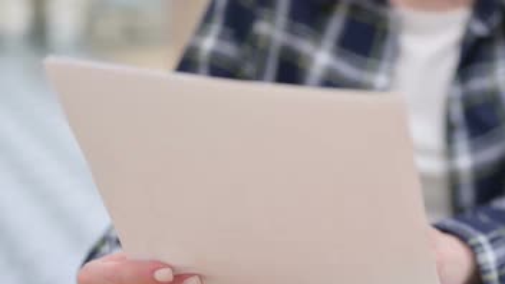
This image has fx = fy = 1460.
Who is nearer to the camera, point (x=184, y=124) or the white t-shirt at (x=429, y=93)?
point (x=184, y=124)
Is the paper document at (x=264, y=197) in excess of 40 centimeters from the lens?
yes
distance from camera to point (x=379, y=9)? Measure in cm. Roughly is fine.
158 centimeters
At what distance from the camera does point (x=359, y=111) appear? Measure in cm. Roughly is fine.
93 centimeters
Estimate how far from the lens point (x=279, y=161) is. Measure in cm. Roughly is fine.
96 centimeters
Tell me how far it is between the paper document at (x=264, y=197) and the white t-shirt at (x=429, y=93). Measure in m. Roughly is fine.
0.67 meters
